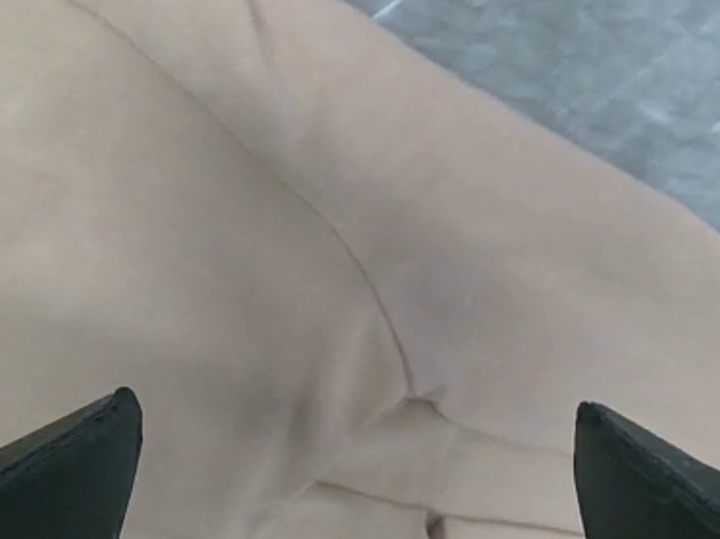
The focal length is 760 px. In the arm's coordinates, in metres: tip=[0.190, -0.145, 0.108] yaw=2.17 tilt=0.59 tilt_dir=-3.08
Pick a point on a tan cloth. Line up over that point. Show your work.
Tan cloth: pixel (89, 153)
Where the gripper would land: (266, 271)
Gap right in the picture ~ -0.047 m
Gap up in the picture ~ 0.038 m
Picture right, in the arm's axes = (cos(yaw), sin(yaw)) = (cos(2.17), sin(2.17)) = (-0.564, 0.826)
Picture up, in the arm's axes = (-sin(yaw), cos(yaw)) = (-0.826, -0.564)
Move = gap right * picture right + gap up * picture up = -0.047 * (-0.564, 0.826) + 0.038 * (-0.826, -0.564) = (-0.005, -0.060) m
Target = tip + move = (0.190, -0.145) + (-0.005, -0.060) = (0.185, -0.205) m
Length of the move = sqrt((-0.005)**2 + (-0.060)**2) = 0.060 m
Lined up before the move (within 0.02 m)? 0.060 >= 0.02, so no
